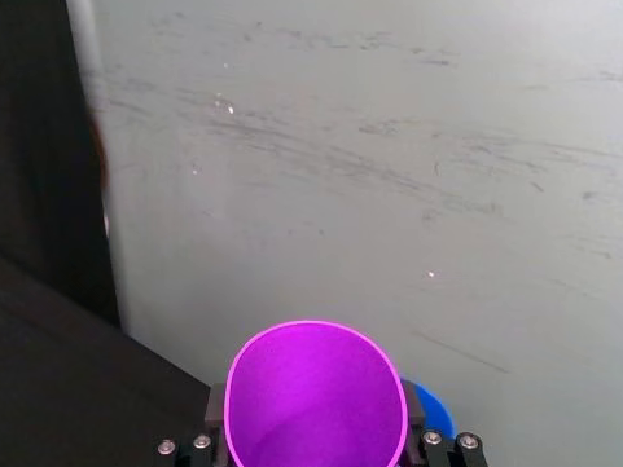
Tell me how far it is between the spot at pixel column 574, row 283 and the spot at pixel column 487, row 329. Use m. 0.112 meters
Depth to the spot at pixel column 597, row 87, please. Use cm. 44.7 centimeters
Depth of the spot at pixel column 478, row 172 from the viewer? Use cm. 53.4 centimeters
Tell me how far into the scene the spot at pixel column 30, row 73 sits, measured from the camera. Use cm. 76.2 centimeters
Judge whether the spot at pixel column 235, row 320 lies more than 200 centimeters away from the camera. No
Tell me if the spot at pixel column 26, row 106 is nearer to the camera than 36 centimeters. No
